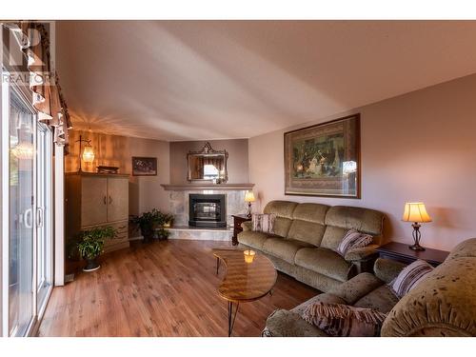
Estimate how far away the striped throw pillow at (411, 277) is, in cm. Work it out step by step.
Edge pixels: (392, 292), (426, 261)
True size ≈ 34.8 cm
Size in pixels = sqrt((426 - 392)^2 + (292 - 261)^2) = 46 px
Focal length ≈ 210 px
Depth = focal length * true size / size in pixels = 210 * 34.8 / 46 = 158.9 cm
